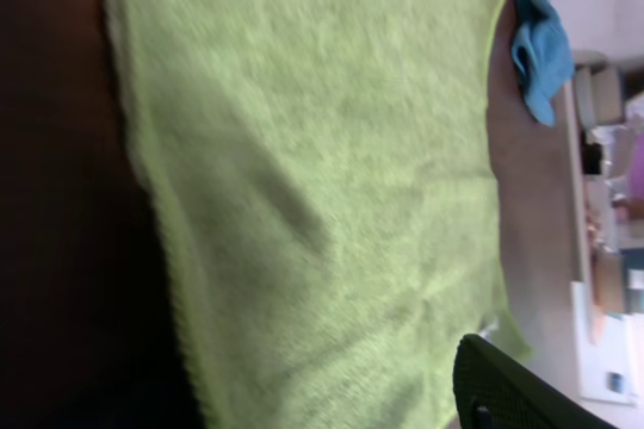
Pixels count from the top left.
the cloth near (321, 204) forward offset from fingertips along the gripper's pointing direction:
0.053 meters
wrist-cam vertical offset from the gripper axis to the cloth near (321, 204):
up by 0.016 meters
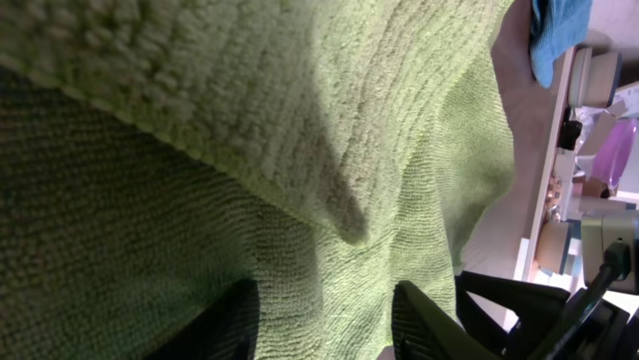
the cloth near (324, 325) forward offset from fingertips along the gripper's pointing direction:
0.014 meters
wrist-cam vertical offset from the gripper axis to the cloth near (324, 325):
down by 0.029 meters
